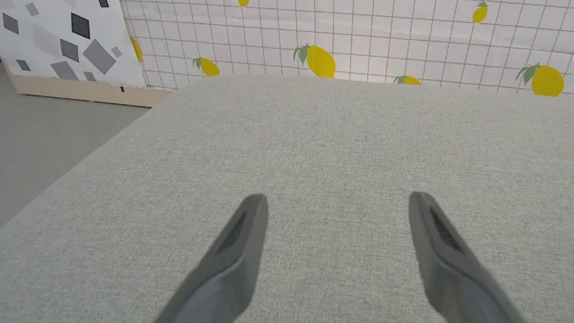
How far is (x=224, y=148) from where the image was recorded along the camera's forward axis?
0.36 metres

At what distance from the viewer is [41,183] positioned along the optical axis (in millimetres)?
984

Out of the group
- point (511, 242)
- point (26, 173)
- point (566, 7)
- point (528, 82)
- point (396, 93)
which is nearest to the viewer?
point (511, 242)

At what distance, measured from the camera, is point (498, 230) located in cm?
23.8

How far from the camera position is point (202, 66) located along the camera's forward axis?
1.14 metres

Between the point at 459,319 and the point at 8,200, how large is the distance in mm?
1139

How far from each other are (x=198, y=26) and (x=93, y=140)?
0.47m

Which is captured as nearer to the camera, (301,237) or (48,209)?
(301,237)

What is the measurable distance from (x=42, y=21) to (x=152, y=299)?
1294mm

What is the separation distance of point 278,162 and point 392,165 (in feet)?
0.33

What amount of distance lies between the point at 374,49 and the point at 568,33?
464 millimetres

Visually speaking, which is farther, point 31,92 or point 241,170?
point 31,92

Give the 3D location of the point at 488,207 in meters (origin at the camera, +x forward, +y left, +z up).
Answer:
(0.256, -0.152, -0.034)

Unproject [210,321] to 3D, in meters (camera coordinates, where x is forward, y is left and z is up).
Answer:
(0.072, 0.015, -0.032)

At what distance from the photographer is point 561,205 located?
0.25 meters

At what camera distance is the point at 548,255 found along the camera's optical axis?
217mm

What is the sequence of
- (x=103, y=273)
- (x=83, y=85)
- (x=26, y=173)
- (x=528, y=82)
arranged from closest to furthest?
(x=103, y=273), (x=528, y=82), (x=26, y=173), (x=83, y=85)

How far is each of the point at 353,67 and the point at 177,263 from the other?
33.78 inches

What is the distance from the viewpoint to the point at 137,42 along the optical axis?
1151 mm

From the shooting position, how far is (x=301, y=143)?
0.35 m

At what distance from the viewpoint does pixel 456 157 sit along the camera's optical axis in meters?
0.31

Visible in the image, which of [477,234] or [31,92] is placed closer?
[477,234]

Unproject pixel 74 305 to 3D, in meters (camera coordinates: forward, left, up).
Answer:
(0.236, 0.135, -0.092)
